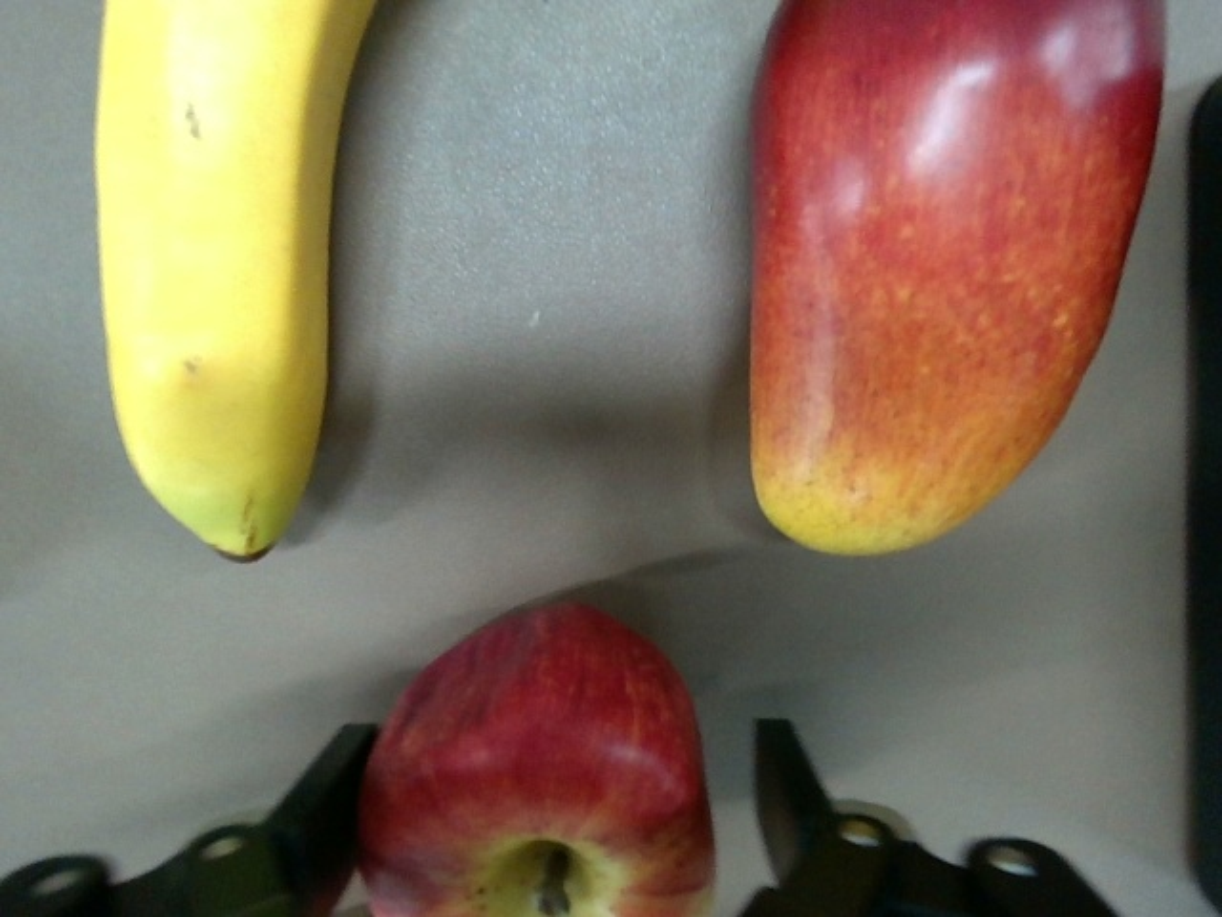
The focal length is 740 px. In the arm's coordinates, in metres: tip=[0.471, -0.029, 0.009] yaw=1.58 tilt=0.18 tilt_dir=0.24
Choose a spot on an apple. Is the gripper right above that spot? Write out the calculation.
Apple: at (541, 767)
Where the gripper would land: (570, 746)
Error right in the picture ≈ -0.003 m
Error up in the picture ≈ 0.022 m (measured parallel to the ground, though from here the point appears below the landing spot)
Picture right, in the arm's axes = (cos(yaw), sin(yaw)) = (cos(1.58), sin(1.58)) = (-0.009, 1.000)
Picture up, in the arm's axes = (-sin(yaw), cos(yaw)) = (-1.000, -0.009)
Move = error right × picture right + error up × picture up = -0.003 × (-0.009, 1.000) + 0.022 × (-1.000, -0.009) = (-0.022, -0.003) m
Target = tip + move = (0.471, -0.029) + (-0.022, -0.003) = (0.449, -0.032) m
Distance to move = √((-0.022)² + (-0.003)²) = 0.022 m
Lined up (within 0.02 m)? 0.022 ≥ 0.02, so no
